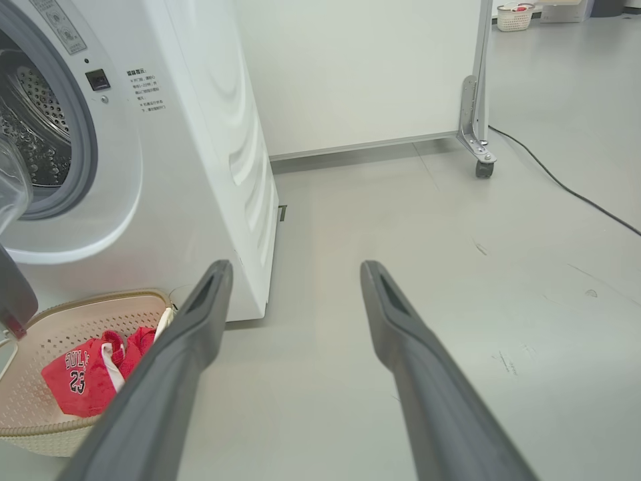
The point at [469, 234] is how far from the camera (centimetres)? Round it. Reply in plain English. Answer: By my estimate, the point at [469, 234] is 72 cm from the camera.
The point at [366, 33] is how far from the camera (centimetres)? Round it. Reply in plain English. Answer: The picture puts the point at [366, 33] at a depth of 78 cm.
Determine the distance from the point at [290, 404] to the point at [578, 200]. (Unit: centimetres) Round it. Reply in plain English. Answer: The Euclidean distance from the point at [290, 404] to the point at [578, 200] measures 73 cm.
